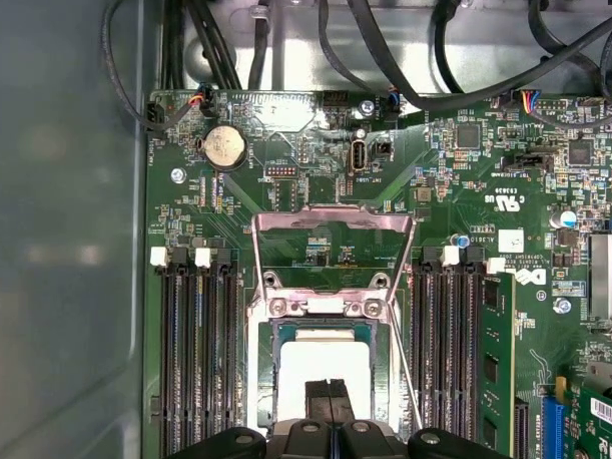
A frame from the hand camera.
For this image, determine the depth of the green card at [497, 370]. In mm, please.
176
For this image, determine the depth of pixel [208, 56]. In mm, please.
211
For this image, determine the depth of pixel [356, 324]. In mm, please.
193
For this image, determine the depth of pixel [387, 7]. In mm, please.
217
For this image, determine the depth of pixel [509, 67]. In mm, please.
216
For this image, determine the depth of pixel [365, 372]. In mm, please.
189
